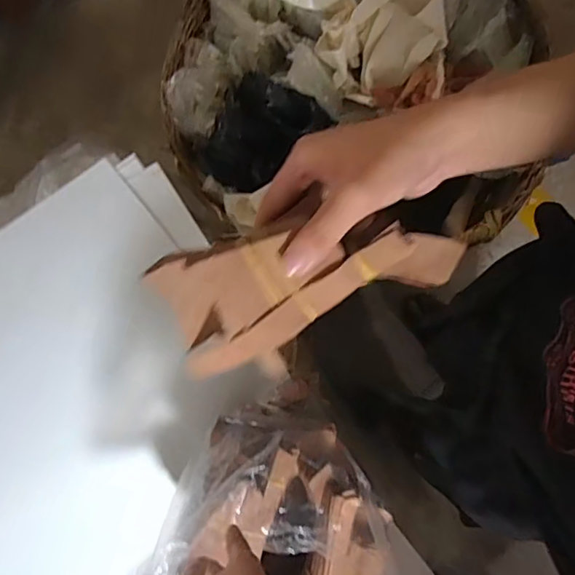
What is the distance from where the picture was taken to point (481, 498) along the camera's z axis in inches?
21.55

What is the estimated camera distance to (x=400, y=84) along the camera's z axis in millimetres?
912

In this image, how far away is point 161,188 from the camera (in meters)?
0.871

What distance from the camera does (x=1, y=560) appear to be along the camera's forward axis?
83.9cm

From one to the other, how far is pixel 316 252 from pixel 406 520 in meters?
0.674

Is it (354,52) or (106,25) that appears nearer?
(354,52)

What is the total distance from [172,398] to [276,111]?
0.492 m

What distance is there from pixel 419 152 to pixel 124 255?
627 millimetres

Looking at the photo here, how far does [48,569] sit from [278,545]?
0.517 meters

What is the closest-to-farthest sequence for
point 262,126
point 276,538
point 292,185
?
point 292,185, point 276,538, point 262,126

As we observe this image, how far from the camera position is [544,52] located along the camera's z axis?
0.990m

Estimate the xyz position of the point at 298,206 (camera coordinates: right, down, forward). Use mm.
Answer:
(7, -55, 363)

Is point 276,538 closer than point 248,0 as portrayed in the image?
Yes

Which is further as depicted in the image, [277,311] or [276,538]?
[276,538]

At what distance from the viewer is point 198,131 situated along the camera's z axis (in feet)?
3.269

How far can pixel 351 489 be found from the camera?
58.4 centimetres

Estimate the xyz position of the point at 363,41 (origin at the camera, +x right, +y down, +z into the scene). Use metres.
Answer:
(0.125, -0.403, 0.877)

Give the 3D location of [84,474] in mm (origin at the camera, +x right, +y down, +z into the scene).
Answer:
(-338, 312, 890)

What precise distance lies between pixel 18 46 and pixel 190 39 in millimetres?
910

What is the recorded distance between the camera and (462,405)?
0.489m

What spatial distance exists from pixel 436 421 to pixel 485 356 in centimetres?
12.1

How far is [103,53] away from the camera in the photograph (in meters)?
1.700

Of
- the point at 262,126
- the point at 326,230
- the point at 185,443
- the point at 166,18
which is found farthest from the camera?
the point at 166,18
